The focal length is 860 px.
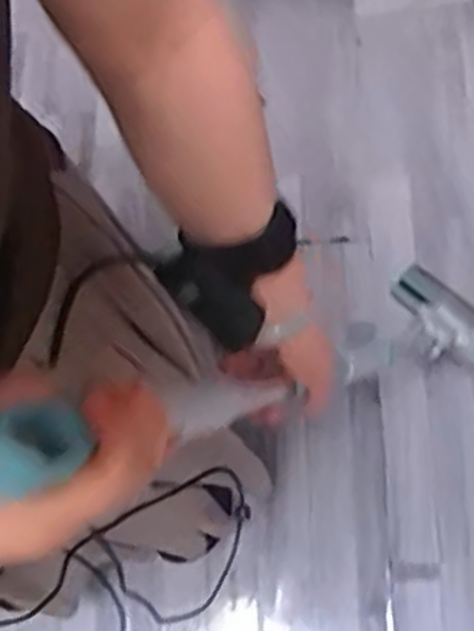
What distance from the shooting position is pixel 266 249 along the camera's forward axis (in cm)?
53.9

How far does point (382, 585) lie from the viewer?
128.4cm

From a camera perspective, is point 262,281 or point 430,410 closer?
point 262,281

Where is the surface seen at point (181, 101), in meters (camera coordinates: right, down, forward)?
(-0.027, -0.107, 0.427)

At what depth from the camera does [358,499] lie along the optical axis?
4.366 ft

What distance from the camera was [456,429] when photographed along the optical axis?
134.4 centimetres

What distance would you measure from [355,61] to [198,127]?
1.22 metres

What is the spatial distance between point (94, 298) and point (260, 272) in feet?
0.35

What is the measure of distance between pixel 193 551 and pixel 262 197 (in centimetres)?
72.2

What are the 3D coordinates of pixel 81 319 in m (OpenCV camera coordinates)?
(-0.095, 0.002, 0.546)

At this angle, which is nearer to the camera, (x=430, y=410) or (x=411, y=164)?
(x=430, y=410)

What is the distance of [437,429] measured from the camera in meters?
1.35

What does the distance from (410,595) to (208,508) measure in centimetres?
37.3

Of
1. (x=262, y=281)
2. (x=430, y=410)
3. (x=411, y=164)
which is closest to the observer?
(x=262, y=281)

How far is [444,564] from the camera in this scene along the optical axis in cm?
128.2

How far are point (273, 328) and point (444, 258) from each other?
0.92 m

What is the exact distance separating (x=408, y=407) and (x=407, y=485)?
121 mm

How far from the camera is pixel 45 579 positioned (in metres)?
0.99

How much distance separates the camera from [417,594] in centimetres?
127.2

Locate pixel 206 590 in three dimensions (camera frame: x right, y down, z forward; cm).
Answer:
(-4.2, 39.7, 128.3)

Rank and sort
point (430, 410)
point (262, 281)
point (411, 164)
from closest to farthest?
point (262, 281)
point (430, 410)
point (411, 164)

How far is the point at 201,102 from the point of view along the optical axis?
434 millimetres
